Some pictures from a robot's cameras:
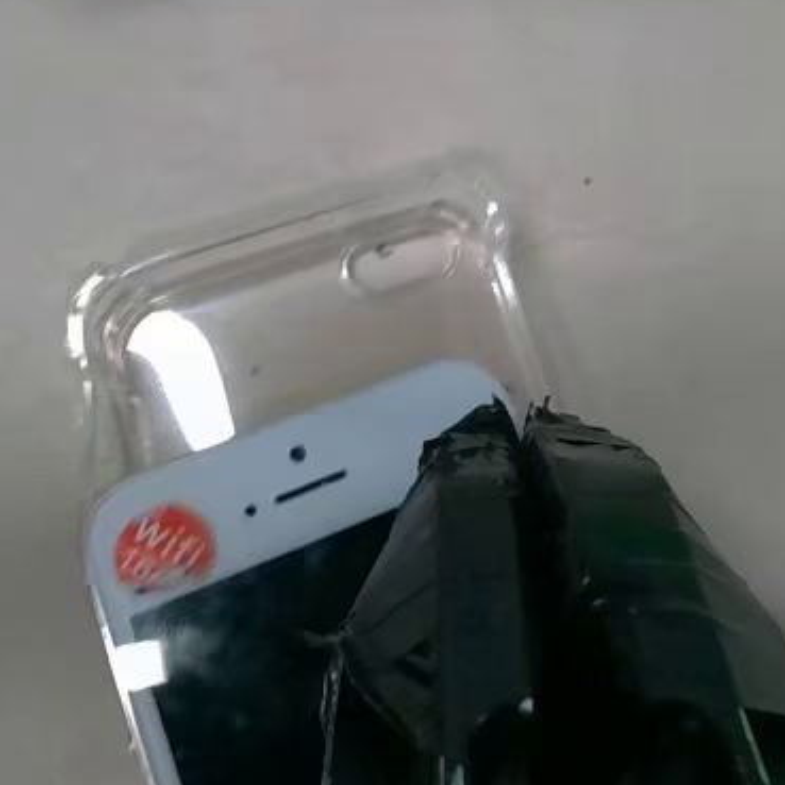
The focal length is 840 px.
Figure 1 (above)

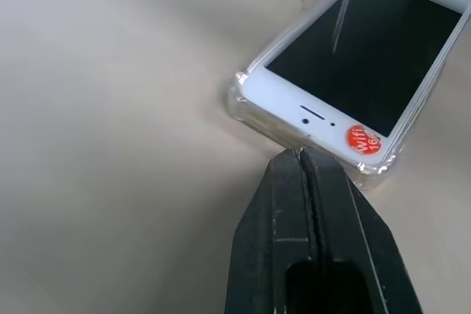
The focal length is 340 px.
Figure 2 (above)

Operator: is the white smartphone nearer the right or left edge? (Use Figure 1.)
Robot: Left
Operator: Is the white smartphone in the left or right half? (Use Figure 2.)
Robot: Right
